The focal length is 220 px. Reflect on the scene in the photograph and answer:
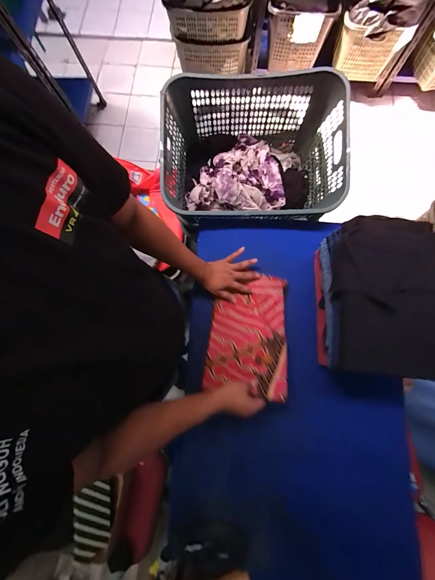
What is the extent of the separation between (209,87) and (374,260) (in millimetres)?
709

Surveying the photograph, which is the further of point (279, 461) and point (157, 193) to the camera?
point (157, 193)

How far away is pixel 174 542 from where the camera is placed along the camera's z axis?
0.541m

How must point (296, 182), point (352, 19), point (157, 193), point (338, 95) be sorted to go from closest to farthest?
point (338, 95) < point (296, 182) < point (157, 193) < point (352, 19)

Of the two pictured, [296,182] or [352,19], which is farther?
[352,19]

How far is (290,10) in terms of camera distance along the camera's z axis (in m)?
1.267

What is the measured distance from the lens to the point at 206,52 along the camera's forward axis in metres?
1.495

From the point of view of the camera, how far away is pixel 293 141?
0.896m

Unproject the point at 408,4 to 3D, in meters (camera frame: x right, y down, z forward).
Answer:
(1.000, -1.492, 1.153)

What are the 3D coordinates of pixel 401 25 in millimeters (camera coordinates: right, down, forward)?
(1010, -1456, 1212)

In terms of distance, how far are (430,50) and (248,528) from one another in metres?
2.578

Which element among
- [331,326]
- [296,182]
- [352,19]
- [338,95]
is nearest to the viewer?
[331,326]

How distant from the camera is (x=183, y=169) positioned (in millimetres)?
853

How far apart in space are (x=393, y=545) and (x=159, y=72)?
2.806 m

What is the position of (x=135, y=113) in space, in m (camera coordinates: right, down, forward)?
(-0.630, -1.350, 1.690)

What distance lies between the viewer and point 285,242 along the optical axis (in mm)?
830

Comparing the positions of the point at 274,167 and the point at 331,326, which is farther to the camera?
the point at 274,167

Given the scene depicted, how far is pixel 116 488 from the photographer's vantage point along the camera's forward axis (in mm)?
782

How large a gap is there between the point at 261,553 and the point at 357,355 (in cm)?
53.8

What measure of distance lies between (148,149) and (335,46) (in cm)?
140.6

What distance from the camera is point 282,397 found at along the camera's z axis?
0.513m

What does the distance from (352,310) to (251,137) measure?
77.0cm

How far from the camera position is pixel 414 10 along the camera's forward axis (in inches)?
45.89
